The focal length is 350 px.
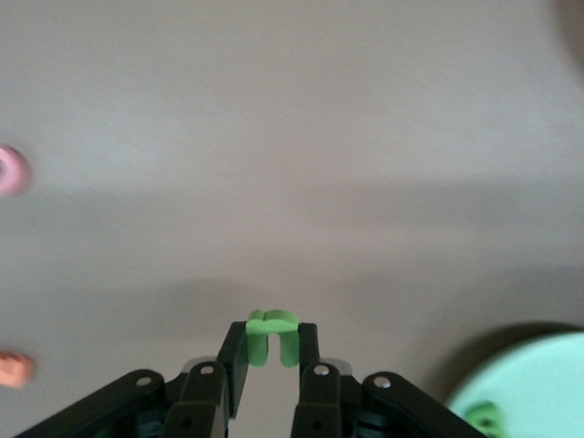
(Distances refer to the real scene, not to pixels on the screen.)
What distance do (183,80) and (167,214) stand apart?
8.9 cm

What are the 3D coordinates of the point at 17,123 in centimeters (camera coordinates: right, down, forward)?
(-18.3, -6.6, 23.2)

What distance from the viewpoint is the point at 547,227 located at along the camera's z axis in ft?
0.788

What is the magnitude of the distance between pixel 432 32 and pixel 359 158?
0.296 ft

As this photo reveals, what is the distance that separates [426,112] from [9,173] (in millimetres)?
275

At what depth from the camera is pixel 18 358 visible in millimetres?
254

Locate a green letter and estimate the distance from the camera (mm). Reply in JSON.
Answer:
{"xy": [272, 327], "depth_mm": 151}

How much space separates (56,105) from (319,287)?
214 millimetres

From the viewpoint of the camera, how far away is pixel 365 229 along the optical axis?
0.791ft

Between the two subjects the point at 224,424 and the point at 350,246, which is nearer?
the point at 224,424

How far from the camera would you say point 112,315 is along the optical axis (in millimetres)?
251

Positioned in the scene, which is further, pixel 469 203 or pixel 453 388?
pixel 453 388

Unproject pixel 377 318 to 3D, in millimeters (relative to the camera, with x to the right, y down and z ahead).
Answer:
(58, 68, 251)

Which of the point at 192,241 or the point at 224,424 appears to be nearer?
the point at 224,424

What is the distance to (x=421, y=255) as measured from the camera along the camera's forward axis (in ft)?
0.800

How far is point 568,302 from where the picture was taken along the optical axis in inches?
9.76

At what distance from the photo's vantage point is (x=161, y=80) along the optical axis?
22.7 centimetres

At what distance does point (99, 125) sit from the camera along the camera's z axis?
0.232m
